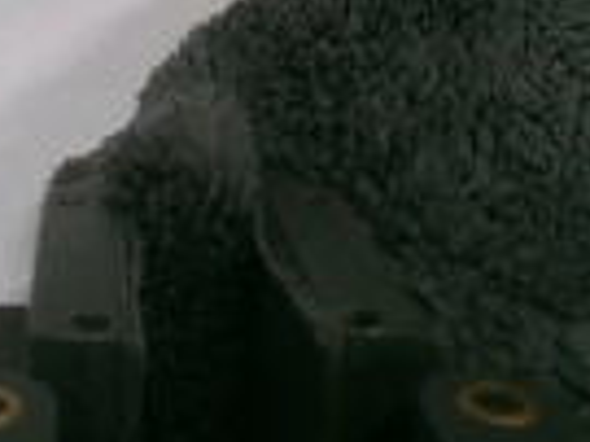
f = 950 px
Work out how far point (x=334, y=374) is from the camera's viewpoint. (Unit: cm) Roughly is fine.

7

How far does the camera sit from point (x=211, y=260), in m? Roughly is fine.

0.09

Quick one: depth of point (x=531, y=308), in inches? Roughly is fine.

4

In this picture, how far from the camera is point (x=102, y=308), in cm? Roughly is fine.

8

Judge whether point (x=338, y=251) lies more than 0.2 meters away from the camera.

No

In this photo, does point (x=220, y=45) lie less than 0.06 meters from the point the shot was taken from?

No

